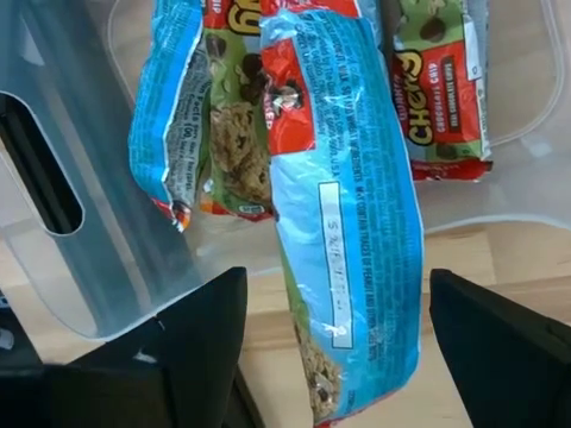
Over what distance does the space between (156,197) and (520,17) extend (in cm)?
16.0

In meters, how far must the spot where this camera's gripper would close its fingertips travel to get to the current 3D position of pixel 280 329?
0.116

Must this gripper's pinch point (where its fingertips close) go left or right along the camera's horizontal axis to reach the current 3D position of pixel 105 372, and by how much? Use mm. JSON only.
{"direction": "left", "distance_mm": 36}

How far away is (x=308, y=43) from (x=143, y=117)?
0.083m

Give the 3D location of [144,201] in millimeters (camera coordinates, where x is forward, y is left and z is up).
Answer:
(202, 72, 6)

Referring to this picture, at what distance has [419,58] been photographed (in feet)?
0.391

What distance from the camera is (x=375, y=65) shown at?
107mm

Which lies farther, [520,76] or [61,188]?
[61,188]

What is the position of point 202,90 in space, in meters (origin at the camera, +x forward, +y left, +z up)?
(0.154, 0.033, 0.049)

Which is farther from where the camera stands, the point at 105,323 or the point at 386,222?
the point at 105,323

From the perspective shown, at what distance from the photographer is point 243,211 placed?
17.1 centimetres

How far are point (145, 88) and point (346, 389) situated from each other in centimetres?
12.9

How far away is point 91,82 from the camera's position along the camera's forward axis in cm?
19.3

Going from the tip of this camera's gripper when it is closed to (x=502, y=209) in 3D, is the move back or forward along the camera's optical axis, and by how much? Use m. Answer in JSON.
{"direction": "forward", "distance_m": 0.042}

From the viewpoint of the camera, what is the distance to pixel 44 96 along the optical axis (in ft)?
0.613

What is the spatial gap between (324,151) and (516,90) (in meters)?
0.087

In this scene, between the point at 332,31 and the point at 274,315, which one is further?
the point at 274,315

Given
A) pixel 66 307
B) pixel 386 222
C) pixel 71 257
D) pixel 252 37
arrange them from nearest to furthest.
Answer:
1. pixel 386 222
2. pixel 252 37
3. pixel 71 257
4. pixel 66 307

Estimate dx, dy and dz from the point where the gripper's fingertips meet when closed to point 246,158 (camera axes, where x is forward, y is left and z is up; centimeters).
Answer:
(4.0, 3.0, 4.1)

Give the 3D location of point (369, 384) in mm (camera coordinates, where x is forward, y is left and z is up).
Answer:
(107, -24, -48)

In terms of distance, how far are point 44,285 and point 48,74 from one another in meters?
0.161

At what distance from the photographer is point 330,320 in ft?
0.346

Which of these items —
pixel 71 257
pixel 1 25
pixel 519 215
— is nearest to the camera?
pixel 519 215

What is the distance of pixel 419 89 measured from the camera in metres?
0.123

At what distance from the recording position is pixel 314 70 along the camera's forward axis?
102 millimetres

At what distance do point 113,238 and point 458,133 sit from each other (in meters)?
0.185

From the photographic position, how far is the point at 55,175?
0.514 feet
